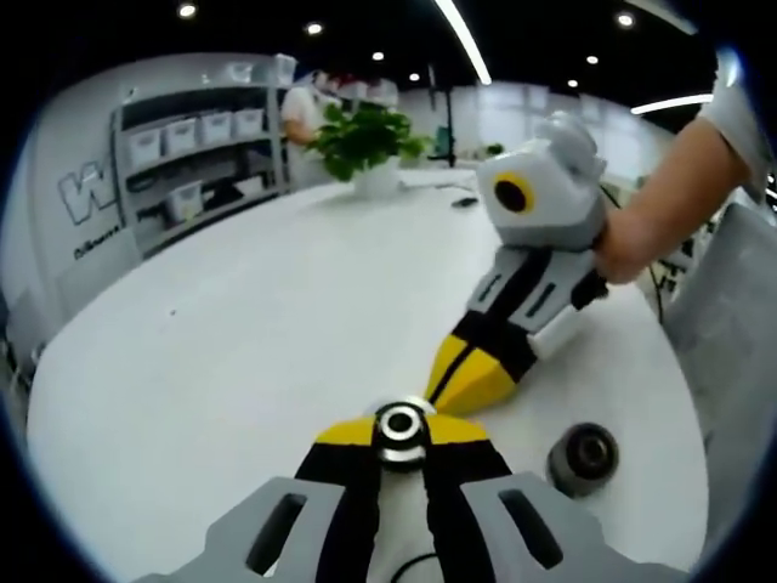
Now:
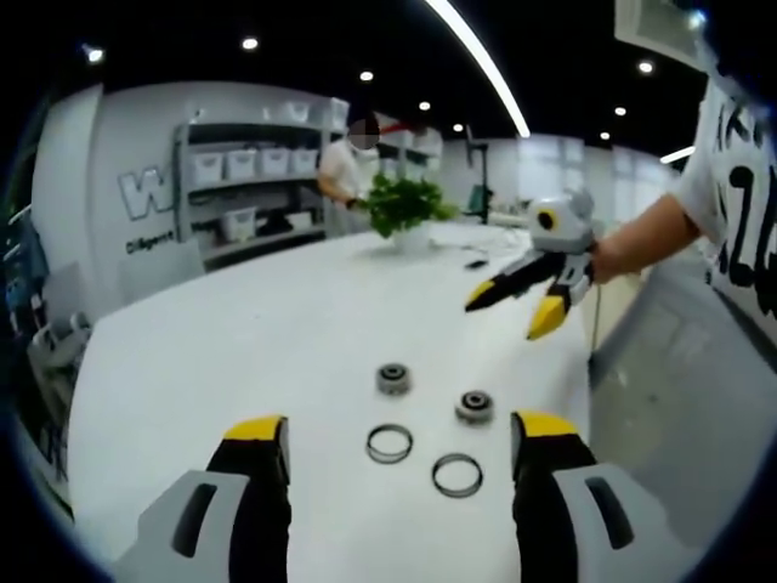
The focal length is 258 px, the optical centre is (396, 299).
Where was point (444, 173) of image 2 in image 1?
hidden
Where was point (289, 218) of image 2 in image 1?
[238, 185]
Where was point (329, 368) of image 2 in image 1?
[270, 410]
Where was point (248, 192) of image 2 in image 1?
[192, 166]
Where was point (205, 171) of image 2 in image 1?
[143, 152]
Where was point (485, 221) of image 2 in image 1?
[452, 166]
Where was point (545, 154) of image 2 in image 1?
[508, 101]
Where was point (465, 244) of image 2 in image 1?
[441, 183]
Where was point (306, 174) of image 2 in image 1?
[253, 135]
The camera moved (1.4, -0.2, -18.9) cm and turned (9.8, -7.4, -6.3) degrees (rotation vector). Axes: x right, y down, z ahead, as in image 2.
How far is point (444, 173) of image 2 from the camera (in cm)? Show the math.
Match in image 1: hidden, so can't triangulate
Estimated depth ~ 513.4 cm
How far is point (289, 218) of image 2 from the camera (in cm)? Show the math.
Match in image 1: (238, 185)
Lens distortion: too large to triangulate
Estimated depth ~ 239.1 cm
